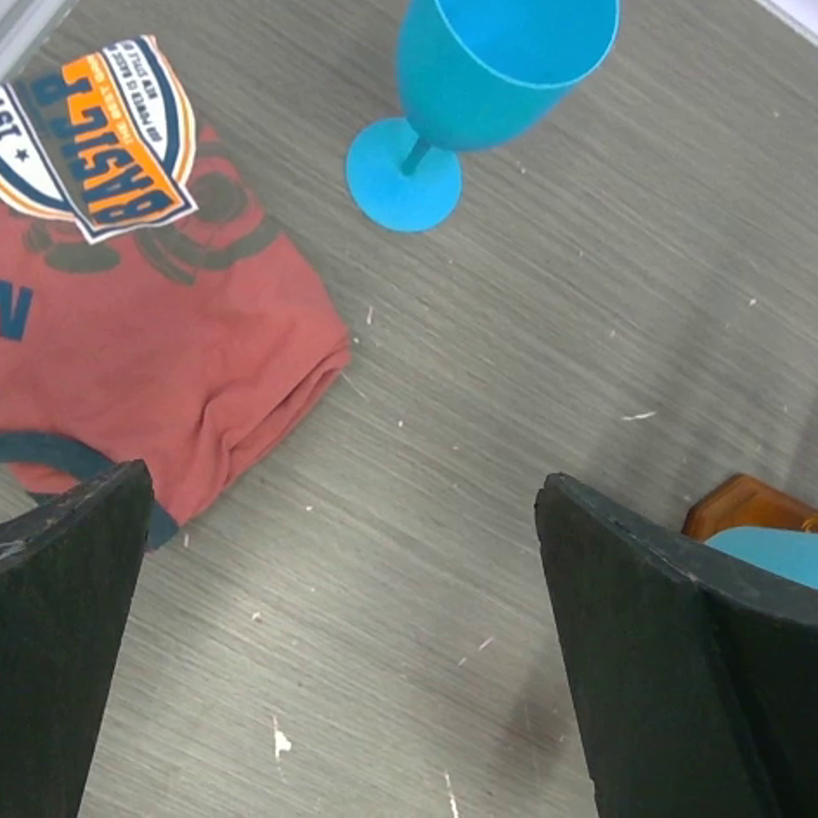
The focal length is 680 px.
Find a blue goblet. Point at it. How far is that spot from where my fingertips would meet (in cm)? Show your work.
Where the fingertips would meet: pixel (341, 482), depth ~ 14.9 cm
Blue goblet: pixel (534, 47), depth ~ 31.7 cm
Forward = object depth - fingertip depth = 31.7 - 14.9 = 16.8 cm
Right of the fingertips ~ 8.8 cm
Down from the fingertips ~ -18.6 cm
Distance = sqrt(forward**2 + right**2 + down**2) = sqrt(16.8**2 + 8.8**2 + (-18.6)**2) = 26.6 cm
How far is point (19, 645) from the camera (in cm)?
9.1
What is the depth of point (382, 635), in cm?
38.5
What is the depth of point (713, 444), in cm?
44.3
